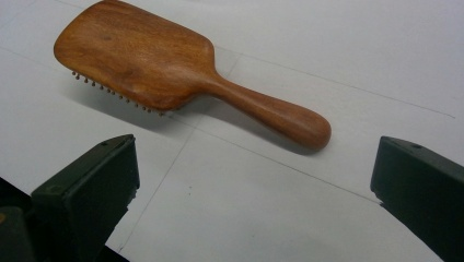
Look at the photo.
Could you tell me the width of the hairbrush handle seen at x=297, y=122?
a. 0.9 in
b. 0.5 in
a.
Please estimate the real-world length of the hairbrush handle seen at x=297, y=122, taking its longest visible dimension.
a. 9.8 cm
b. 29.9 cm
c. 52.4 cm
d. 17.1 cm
a.
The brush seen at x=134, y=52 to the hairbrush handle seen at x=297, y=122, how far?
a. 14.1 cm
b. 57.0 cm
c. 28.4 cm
a.
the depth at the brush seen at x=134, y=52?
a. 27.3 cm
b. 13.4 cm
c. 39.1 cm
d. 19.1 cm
d.
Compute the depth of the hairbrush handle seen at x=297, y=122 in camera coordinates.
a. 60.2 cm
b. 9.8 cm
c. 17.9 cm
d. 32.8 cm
c.
